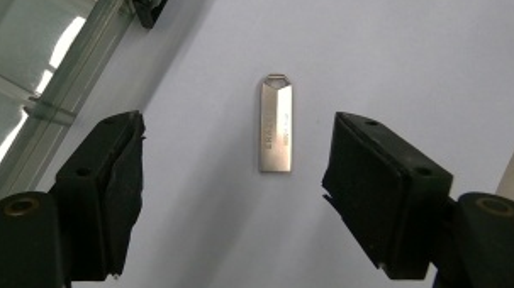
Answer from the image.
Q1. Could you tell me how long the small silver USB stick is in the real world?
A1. 1.5 inches.

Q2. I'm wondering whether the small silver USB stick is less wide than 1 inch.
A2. Yes.

